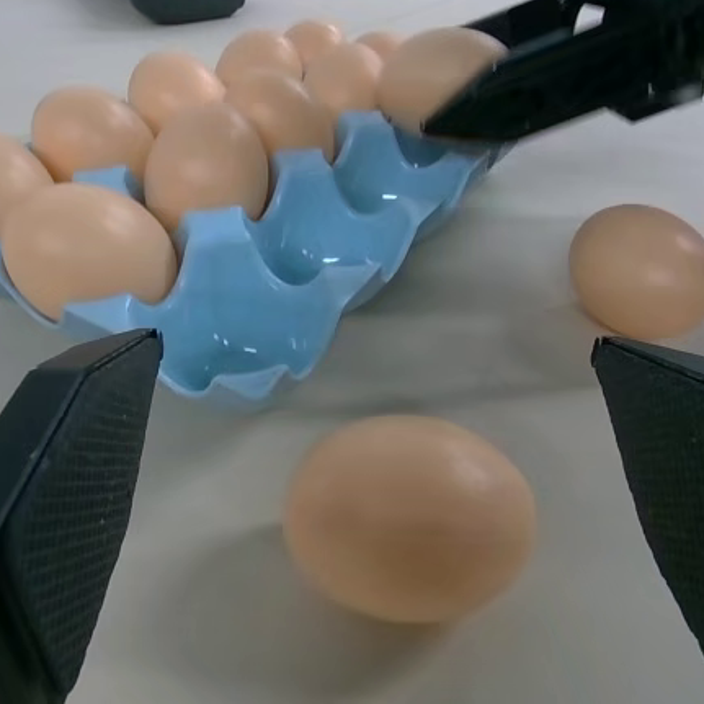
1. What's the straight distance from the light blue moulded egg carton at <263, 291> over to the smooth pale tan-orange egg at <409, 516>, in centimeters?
About 8.6 centimetres apart.
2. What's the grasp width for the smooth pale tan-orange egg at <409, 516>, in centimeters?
Something like 4.7 centimetres.
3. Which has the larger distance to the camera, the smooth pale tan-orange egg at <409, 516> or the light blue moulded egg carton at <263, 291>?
The light blue moulded egg carton lies farther out.
